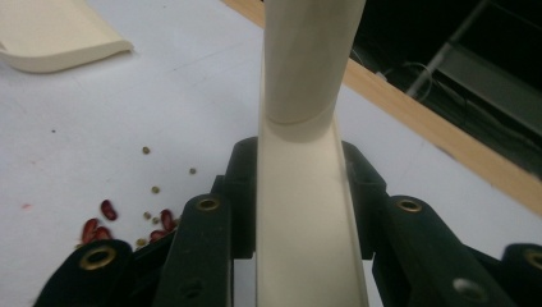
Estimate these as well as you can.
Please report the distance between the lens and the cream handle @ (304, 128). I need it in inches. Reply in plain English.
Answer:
Measured from the camera, the cream handle @ (304, 128) is 3.8 in away.
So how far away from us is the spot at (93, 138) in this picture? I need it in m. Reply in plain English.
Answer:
Seen from the camera, the spot at (93, 138) lies at a depth of 0.214 m.
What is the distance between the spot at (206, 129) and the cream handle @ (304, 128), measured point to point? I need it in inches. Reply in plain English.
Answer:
The vector from the spot at (206, 129) to the cream handle @ (304, 128) has a length of 6.5 in.
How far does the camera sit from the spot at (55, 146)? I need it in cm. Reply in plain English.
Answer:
The distance from the camera to the spot at (55, 146) is 20.3 cm.
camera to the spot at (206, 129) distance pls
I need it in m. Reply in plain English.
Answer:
The z-distance from the camera to the spot at (206, 129) is 0.246 m.
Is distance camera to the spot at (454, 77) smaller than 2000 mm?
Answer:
yes
